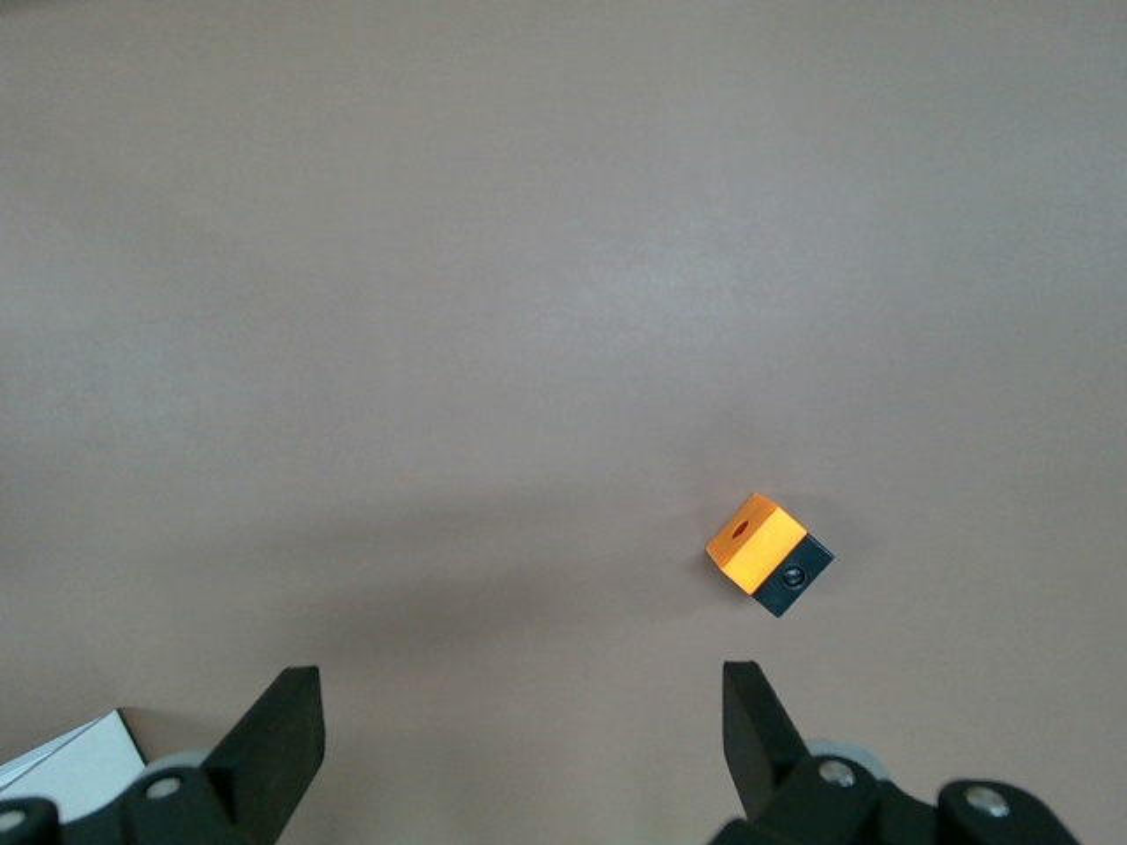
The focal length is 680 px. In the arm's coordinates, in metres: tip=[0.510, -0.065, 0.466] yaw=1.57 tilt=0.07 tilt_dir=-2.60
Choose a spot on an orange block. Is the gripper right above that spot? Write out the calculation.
Orange block: pixel (766, 550)
Spot straight below the gripper: (569, 459)
Error right in the picture ≈ 0.164 m
Error up in the picture ≈ -0.070 m
Picture right, in the arm's axes = (cos(yaw), sin(yaw)) = (cos(1.57), sin(1.57)) = (0.001, 1.000)
Picture up, in the arm's axes = (-sin(yaw), cos(yaw)) = (-1.000, 0.001)
Move = error right · picture right + error up · picture up = 0.164 · (0.001, 1.000) + (-0.070) · (-1.000, 0.001) = (0.070, 0.164) m
New position = tip + move = (0.510, -0.065) + (0.070, 0.164) = (0.580, 0.099) m
Distance to move = √(0.070² + 0.164²) = 0.178 m
Lined up (within 0.02 m)? 0.178 ≥ 0.02, so no
